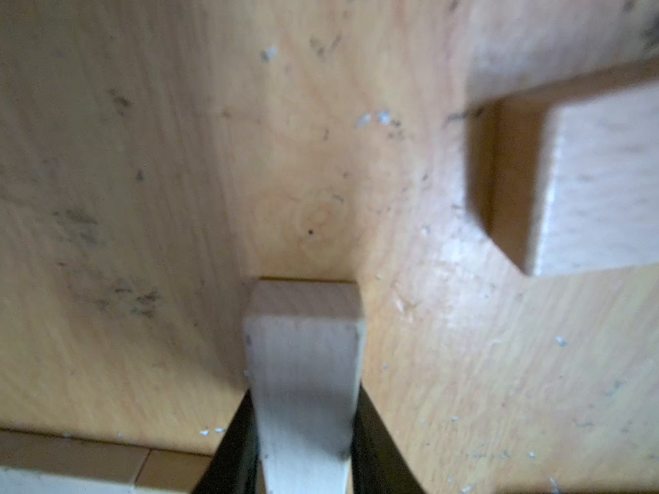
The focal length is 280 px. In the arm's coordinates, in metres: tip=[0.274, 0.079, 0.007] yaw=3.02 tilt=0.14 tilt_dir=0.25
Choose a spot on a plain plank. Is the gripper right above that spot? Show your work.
Plain plank: pixel (304, 363)
Where the gripper would land: (298, 403)
Gap right in the image ≈ 0.003 m
Gap up in the image ≈ 0.036 m
Image right, in the arm's axes = (cos(yaw), sin(yaw)) = (cos(3.02), sin(3.02)) = (-0.993, 0.121)
Image up, in the arm's axes = (-sin(yaw), cos(yaw)) = (-0.121, -0.993)
Move = gap right × image right + gap up × image up = 0.003 × (-0.993, 0.121) + 0.036 × (-0.121, -0.993) = (-0.007, -0.035) m
Goal = tip + move = (0.274, 0.079) + (-0.007, -0.035) = (0.267, 0.044) m
Distance to move = √((-0.007)² + (-0.035)²) = 0.036 m
Lined up (within 0.02 m)? 0.036 ≥ 0.02, so no
